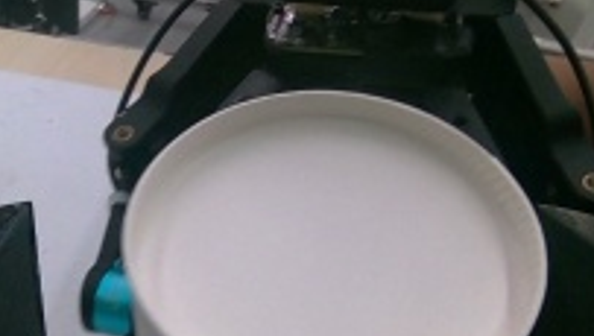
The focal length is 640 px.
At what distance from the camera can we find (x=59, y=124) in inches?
15.95

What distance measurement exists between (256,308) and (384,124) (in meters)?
0.035

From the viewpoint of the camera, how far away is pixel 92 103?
1.434 feet

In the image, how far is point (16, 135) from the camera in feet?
1.251

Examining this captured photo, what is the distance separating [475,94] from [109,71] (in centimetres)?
38.0

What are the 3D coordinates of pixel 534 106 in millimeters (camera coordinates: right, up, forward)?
(55, 14, 159)

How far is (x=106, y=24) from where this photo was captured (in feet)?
6.877

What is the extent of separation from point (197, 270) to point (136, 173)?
79mm

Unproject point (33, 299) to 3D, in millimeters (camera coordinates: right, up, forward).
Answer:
(-40, -20, 90)

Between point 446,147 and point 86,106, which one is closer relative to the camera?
point 446,147

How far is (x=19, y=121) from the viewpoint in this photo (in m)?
0.397

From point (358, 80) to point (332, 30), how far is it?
0.045ft

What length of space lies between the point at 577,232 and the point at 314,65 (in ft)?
0.274

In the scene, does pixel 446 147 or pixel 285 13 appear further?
pixel 285 13

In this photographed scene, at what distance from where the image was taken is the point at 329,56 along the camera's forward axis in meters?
0.161

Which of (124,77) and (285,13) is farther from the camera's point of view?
(124,77)

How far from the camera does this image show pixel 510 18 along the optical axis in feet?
0.555

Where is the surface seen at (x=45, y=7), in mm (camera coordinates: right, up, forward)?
(-711, 455, 1773)

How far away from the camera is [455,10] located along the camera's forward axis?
0.165 m

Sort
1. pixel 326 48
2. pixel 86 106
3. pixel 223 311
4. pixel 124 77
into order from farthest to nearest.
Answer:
pixel 124 77 → pixel 86 106 → pixel 326 48 → pixel 223 311

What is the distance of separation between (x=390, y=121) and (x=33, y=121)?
357 mm

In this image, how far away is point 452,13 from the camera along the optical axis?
164mm

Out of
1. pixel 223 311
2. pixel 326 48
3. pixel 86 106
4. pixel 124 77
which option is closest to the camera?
pixel 223 311
